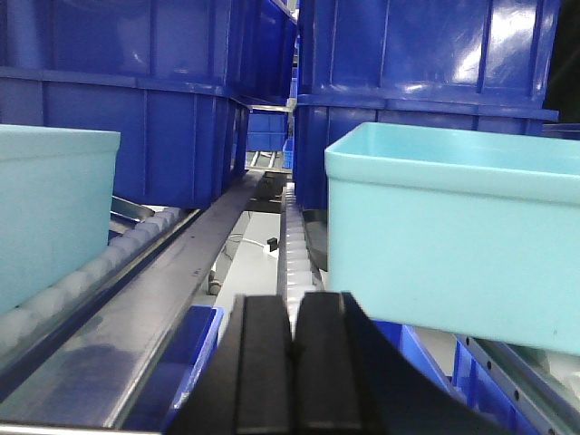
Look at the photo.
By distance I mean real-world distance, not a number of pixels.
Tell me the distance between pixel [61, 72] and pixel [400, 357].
62.6 centimeters
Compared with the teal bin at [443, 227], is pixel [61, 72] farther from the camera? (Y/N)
Y
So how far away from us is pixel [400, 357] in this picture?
8.6 centimeters
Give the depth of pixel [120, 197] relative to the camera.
60.0 centimeters
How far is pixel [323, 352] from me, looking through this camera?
8.8 centimeters
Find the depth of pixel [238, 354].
8.9 centimeters
